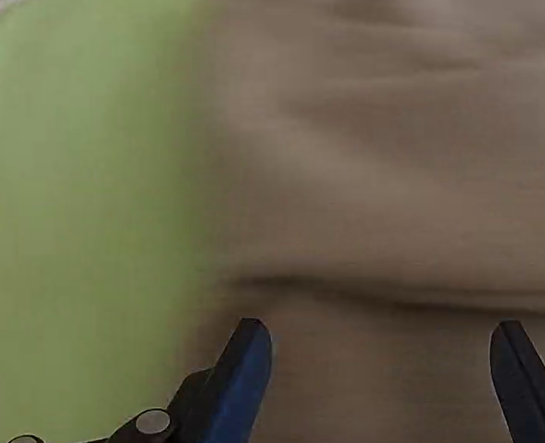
What's the camera depth reading for the point at <216, 385>? A rough figure will do.
0.09 metres

What's the camera depth reading for the point at <121, 328>? A rough figure will do.
0.17 metres

What's the camera depth reading for the point at <340, 77>? A rough figure will do.
0.20 metres

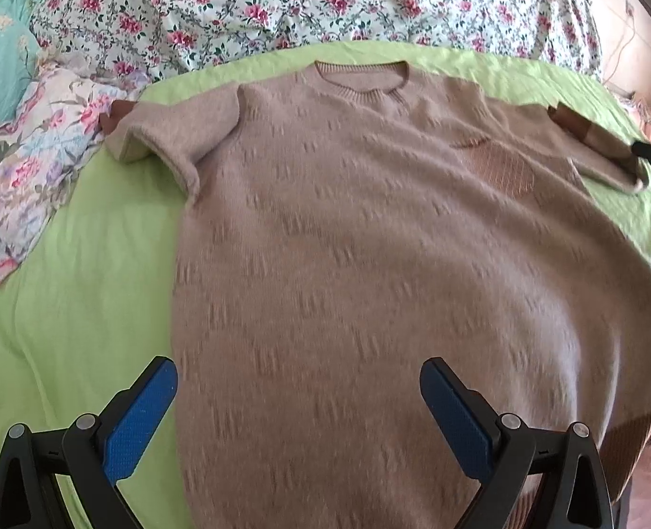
What's the camera depth reading for the point at <408, 295>? A rough figure will do.
0.20 metres

What's the camera depth reading for the point at <395, 89>? A rough figure will do.
0.37 metres

What's the camera depth reading for the point at <388, 260>? A rough figure will do.
0.22 metres

